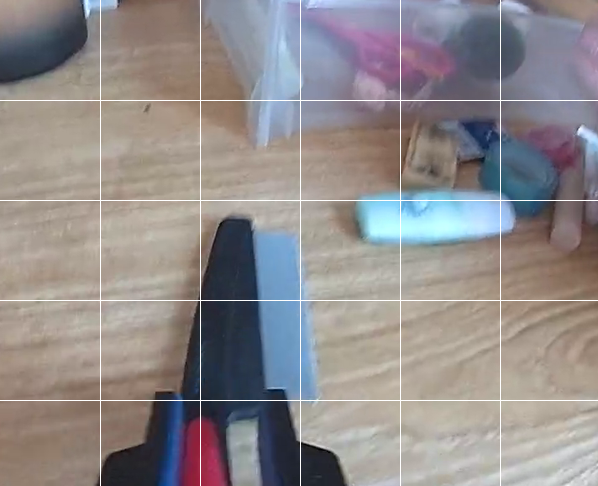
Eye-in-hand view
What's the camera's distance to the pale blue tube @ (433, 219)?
~20.6 centimetres

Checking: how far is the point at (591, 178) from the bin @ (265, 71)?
~18.1 centimetres

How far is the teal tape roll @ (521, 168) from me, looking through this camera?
~23.9 centimetres

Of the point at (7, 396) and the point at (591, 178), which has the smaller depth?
the point at (7, 396)

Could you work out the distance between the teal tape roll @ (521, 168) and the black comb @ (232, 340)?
~17.5 centimetres

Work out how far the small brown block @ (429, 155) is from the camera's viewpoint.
~23.3 centimetres

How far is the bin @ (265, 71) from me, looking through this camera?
~21.0 centimetres

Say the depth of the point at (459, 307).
~19.3 centimetres

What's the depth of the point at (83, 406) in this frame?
~14.5 centimetres

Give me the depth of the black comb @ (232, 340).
~14.3 centimetres

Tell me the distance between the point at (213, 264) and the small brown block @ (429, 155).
~11.8 centimetres

